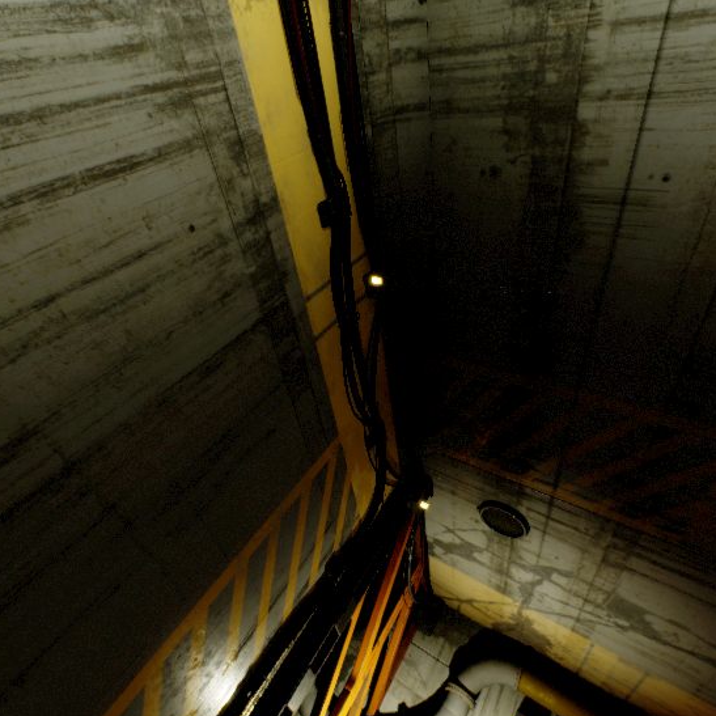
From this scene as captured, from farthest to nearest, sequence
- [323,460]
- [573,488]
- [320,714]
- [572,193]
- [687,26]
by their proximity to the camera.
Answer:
[320,714] > [573,488] > [323,460] > [572,193] > [687,26]

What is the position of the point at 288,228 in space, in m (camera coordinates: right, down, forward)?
(-0.55, -1.04, 3.34)

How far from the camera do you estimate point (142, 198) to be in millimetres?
2350

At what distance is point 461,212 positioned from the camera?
4.31 metres

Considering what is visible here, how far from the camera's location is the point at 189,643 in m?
3.60

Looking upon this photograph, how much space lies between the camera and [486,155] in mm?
3850

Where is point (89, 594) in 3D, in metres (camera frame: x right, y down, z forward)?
(-1.71, 1.51, 2.71)

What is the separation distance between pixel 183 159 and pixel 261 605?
4169mm

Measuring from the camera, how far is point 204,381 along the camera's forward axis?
304 cm

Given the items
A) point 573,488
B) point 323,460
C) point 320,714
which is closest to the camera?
point 323,460

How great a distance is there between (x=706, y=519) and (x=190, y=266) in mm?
6069

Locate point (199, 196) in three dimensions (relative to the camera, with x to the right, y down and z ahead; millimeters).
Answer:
(-996, -1015, 2635)

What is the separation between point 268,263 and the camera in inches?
128

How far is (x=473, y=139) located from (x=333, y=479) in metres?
3.87

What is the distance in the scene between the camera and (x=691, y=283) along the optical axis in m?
3.53

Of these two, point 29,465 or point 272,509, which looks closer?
point 29,465

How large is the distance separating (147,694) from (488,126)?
5502 millimetres

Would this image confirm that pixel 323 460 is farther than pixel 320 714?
No

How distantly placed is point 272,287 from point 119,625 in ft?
8.67

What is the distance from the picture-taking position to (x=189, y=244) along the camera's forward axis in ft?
8.72

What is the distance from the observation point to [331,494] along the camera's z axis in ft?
16.4

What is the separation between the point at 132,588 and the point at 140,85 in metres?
3.17

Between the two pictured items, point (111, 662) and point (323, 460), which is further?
point (323, 460)
